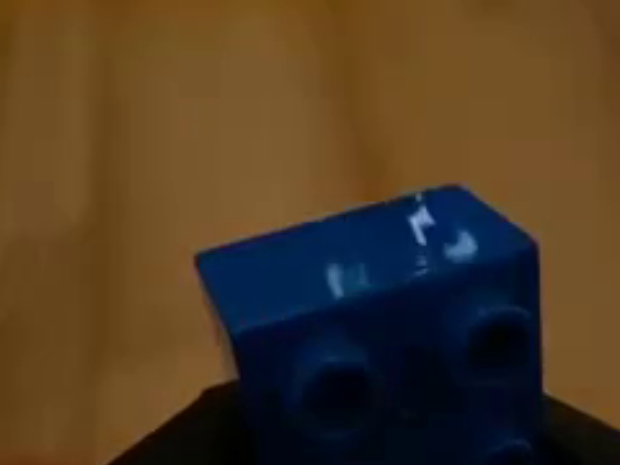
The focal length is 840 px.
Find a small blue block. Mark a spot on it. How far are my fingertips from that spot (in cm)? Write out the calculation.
Where the fingertips would meet: pixel (392, 422), depth ≈ 10.9 cm
Small blue block: pixel (386, 370), depth ≈ 8.8 cm
Forward = object depth − fingertip depth = 8.8 − 10.9 = -2.1 cm
Right of the fingertips ≈ -0.3 cm
Down from the fingertips ≈ -0.9 cm
Total distance = √(forward² + right² + down²) = √((-2.1)² + (-0.3)² + (-0.9)²) = 2.3 cm
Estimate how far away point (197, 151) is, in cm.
40.4
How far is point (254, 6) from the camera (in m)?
0.457
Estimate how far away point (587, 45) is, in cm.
40.8
